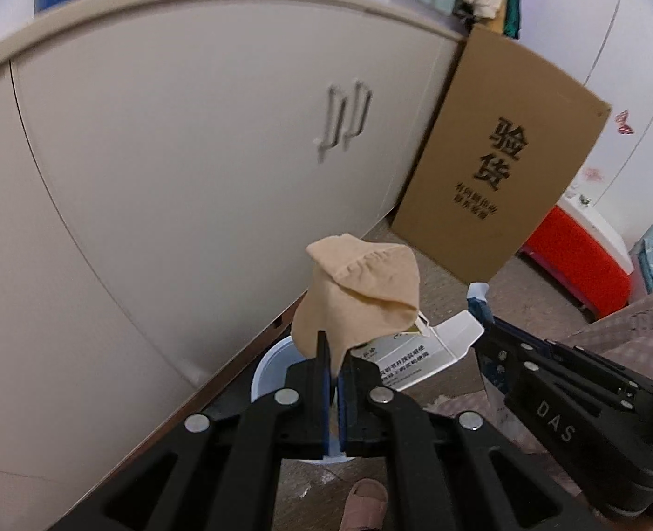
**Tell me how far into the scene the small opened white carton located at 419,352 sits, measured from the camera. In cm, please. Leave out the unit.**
10.7

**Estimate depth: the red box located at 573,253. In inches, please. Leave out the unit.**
35.8

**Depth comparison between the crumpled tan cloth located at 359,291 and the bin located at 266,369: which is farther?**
bin

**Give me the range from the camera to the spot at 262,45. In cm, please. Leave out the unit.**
20.1

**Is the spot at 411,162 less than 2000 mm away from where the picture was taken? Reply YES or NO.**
YES

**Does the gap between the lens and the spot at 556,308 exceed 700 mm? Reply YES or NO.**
YES

